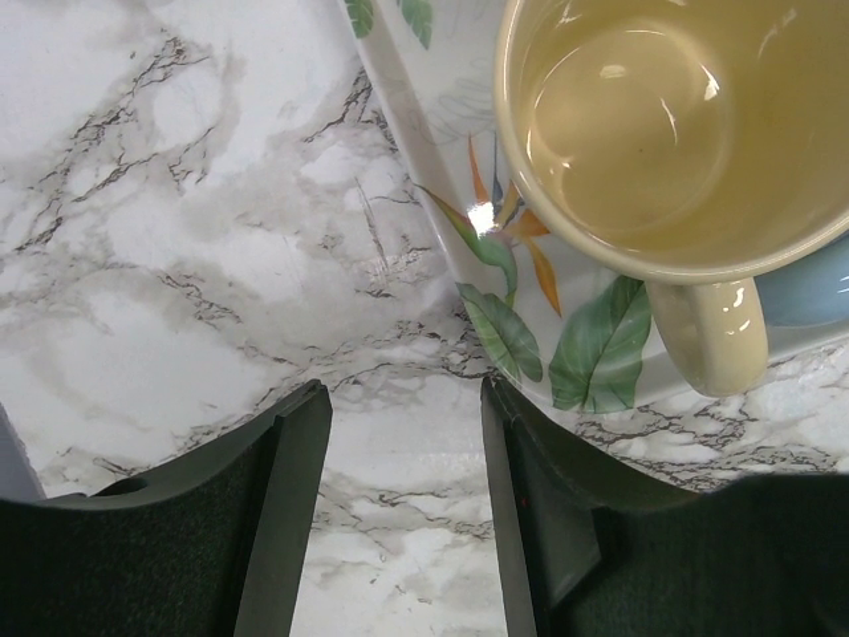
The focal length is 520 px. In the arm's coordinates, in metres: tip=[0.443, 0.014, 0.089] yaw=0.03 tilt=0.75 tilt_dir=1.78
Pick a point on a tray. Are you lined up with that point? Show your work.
Tray: at (564, 325)
Where the gripper would land if lowered vertically: (438, 345)
Offset right in the picture: about 0.050 m
Offset up in the picture: about 0.010 m
Picture right, in the arm's axes = (cos(yaw), sin(yaw)) = (cos(0.03), sin(0.03)) = (1.000, 0.030)
Picture up, in the arm's axes = (-sin(yaw), cos(yaw)) = (-0.030, 1.000)
Move = offset right * picture right + offset up * picture up = 0.050 * (1.000, 0.030) + 0.010 * (-0.030, 1.000) = (0.050, 0.011) m
Target = tip + move = (0.443, 0.014) + (0.050, 0.011) = (0.493, 0.025) m
Distance to move = sqrt(0.050^2 + 0.011^2) = 0.051 m
Lined up (within 0.02 m)? 0.051 >= 0.02, so no
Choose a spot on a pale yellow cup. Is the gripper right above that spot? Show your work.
Pale yellow cup: at (673, 132)
Where the gripper would land if lowered vertically: (438, 345)
Offset right in the picture: about 0.084 m
Offset up in the picture: about 0.080 m
Picture right, in the arm's axes = (cos(yaw), sin(yaw)) = (cos(0.03), sin(0.03)) = (1.000, 0.030)
Picture up, in the arm's axes = (-sin(yaw), cos(yaw)) = (-0.030, 1.000)
Move = offset right * picture right + offset up * picture up = 0.084 * (1.000, 0.030) + 0.080 * (-0.030, 1.000) = (0.082, 0.083) m
Target = tip + move = (0.443, 0.014) + (0.082, 0.083) = (0.525, 0.097) m
Distance to move = sqrt(0.082^2 + 0.083^2) = 0.117 m
Lined up (within 0.02 m)? 0.117 >= 0.02, so no
